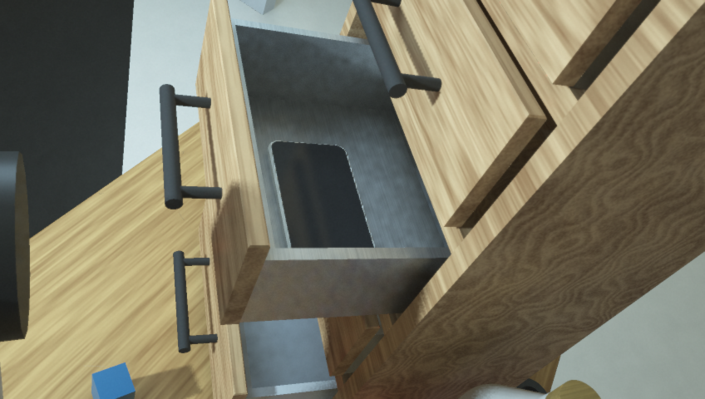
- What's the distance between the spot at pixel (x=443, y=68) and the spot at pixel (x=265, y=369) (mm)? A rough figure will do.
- Around 379 millimetres.
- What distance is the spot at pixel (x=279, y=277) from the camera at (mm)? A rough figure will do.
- Around 336 millimetres.
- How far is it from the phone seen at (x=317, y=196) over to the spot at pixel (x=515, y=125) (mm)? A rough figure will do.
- Around 205 millimetres.
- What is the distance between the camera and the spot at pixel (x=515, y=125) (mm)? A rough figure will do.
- Around 274 millimetres.
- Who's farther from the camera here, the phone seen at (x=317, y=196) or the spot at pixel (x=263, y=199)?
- The phone seen at (x=317, y=196).
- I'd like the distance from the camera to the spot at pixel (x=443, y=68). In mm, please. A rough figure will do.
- Around 334 millimetres.
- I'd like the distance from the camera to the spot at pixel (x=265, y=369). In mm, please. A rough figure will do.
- Around 582 millimetres.
